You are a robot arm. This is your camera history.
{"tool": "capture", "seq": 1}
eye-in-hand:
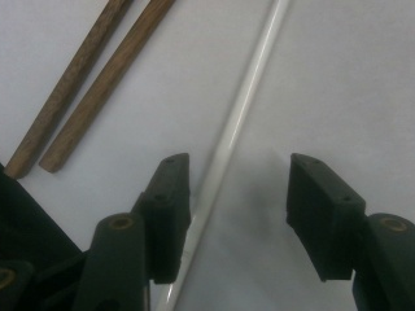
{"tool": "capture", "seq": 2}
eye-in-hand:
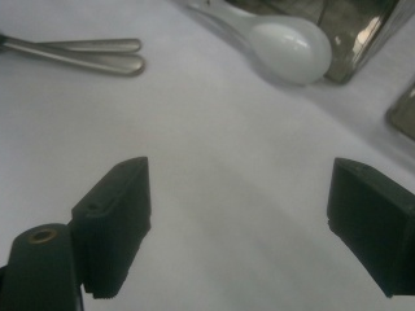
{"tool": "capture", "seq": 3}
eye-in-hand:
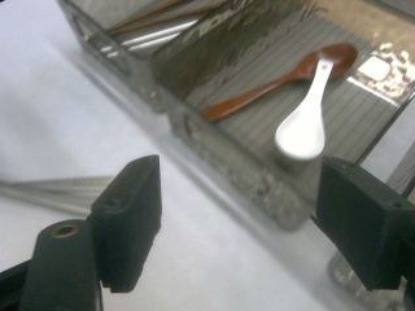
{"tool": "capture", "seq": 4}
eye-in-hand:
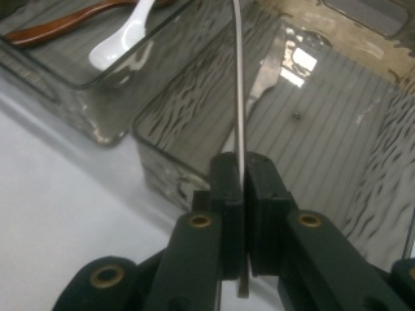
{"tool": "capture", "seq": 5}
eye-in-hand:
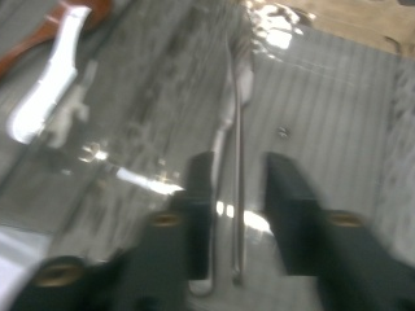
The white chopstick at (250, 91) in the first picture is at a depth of 4.5 in.
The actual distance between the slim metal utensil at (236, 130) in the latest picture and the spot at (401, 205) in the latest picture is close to 4.5 in.
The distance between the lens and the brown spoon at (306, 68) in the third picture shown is 11.2 in.
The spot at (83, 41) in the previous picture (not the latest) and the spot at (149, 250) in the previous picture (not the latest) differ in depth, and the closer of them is the spot at (149, 250) in the previous picture (not the latest).
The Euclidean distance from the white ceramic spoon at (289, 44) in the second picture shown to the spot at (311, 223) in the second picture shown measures 4.6 in.
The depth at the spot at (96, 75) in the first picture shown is 4.6 in.
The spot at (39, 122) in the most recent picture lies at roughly 7.4 in from the camera.
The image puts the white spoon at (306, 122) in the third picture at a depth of 10.1 in.
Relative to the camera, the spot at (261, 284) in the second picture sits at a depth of 6.0 in.
